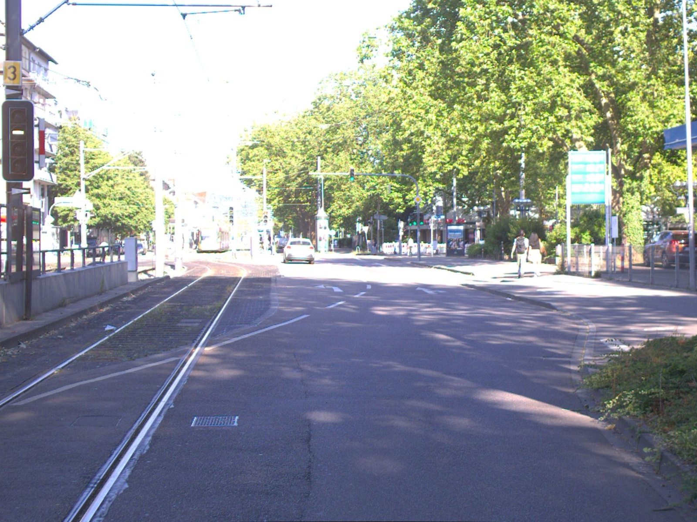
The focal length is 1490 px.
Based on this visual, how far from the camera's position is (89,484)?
941 cm

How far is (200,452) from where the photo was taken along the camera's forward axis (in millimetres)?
10823

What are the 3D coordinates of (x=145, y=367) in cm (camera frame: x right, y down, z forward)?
(-242, 126, 1780)

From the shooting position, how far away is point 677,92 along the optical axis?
2584 inches

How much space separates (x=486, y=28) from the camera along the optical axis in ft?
213

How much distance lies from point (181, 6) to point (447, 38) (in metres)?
44.8

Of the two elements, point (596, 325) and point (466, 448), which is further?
point (596, 325)

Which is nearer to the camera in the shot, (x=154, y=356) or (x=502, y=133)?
(x=154, y=356)

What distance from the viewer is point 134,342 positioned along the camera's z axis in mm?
21620

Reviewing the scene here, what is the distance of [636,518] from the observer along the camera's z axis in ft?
27.4

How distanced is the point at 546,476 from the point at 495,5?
56.6 metres

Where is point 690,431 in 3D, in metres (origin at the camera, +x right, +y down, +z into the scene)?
(2.44, 1.21, 10.63)

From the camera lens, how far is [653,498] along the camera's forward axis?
901 centimetres

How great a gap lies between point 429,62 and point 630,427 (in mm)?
58770

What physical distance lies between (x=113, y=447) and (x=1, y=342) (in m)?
9.10

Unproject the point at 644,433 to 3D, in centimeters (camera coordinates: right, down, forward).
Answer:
(222, 129, 1120)

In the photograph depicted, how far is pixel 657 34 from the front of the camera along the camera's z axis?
62.1m

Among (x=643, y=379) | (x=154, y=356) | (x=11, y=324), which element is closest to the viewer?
(x=643, y=379)

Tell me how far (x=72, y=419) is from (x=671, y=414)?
16.6 feet

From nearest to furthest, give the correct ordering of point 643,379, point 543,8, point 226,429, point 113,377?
point 226,429, point 643,379, point 113,377, point 543,8

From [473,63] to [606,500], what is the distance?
197 feet

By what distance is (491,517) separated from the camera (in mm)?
8368
